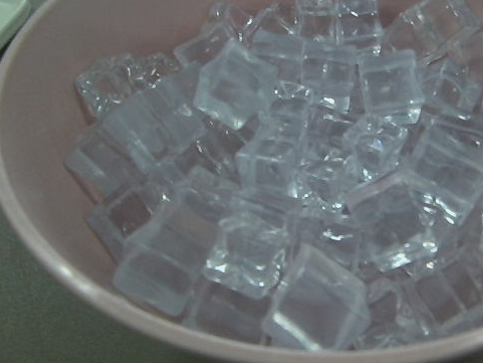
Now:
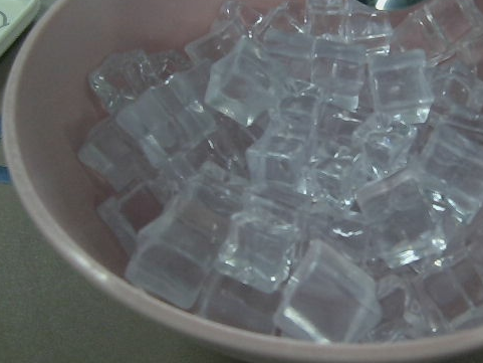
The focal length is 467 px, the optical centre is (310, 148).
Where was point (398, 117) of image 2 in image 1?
[388, 118]
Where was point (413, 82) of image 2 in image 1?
[404, 83]
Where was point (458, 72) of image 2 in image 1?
[449, 72]
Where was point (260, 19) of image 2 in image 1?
[250, 21]
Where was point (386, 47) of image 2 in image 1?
[377, 47]
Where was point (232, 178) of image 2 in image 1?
[221, 183]
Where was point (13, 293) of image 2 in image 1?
[3, 300]
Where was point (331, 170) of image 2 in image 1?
[322, 173]
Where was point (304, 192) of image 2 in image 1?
[295, 196]
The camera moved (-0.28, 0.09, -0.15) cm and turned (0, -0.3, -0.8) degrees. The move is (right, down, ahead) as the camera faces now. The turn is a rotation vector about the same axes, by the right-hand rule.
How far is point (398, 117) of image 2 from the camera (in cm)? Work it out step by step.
Match in image 1: (388, 118)
Lens distortion: small
With the camera's turn undone = (388, 118) rotated by (0, 0.3, 0.8) degrees = (391, 119)
Parallax in x = 391 - 398 = -7 px, too small to triangulate
Depth: about 18.1 cm
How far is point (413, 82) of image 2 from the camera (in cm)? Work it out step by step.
Match in image 1: (404, 83)
Lens distortion: small
With the camera's turn undone = (404, 83) rotated by (0, 0.3, 0.8) degrees = (407, 84)
Parallax in x = 407 - 413 = -6 px, too small to triangulate
Depth: about 18.5 cm
